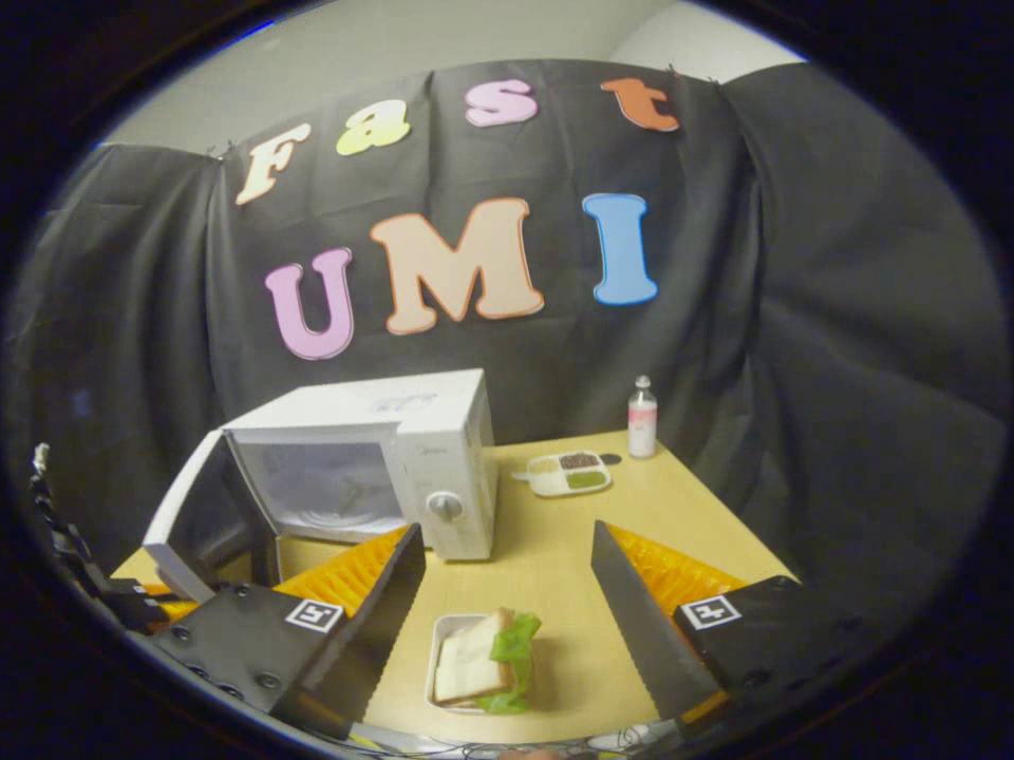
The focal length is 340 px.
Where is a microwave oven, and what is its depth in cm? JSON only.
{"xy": [401, 455], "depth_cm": 38.4}
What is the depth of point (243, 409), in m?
0.804
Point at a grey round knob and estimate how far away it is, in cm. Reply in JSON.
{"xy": [445, 505], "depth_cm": 39.6}
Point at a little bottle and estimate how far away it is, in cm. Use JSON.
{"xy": [643, 417], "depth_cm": 66.5}
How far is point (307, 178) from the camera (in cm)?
63.7
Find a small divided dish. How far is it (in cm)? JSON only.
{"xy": [564, 473], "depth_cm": 65.9}
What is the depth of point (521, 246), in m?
0.715
